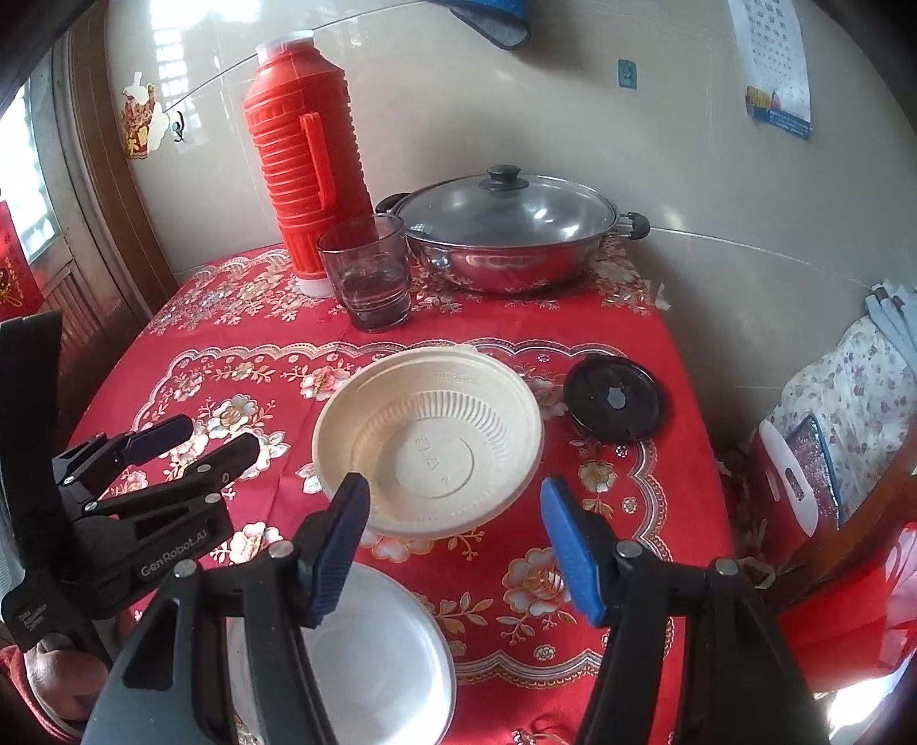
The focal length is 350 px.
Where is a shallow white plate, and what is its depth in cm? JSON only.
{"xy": [380, 658], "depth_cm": 15.6}
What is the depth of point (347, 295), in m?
0.326
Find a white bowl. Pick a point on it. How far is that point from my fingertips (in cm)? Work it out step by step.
Where the fingertips would meet: pixel (457, 484), depth ~ 12.9 cm
White bowl: pixel (441, 428), depth ~ 26.4 cm
Forward = object depth - fingertip depth = 26.4 - 12.9 = 13.5 cm
Right of the fingertips ~ -1.2 cm
Down from the fingertips ~ -0.5 cm
Straight-line distance = sqrt(forward**2 + right**2 + down**2) = sqrt(13.5**2 + (-1.2)**2 + (-0.5)**2) = 13.6 cm
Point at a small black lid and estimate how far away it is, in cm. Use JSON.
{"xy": [612, 399], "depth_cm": 25.4}
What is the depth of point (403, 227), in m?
0.301
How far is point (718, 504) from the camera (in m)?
0.192
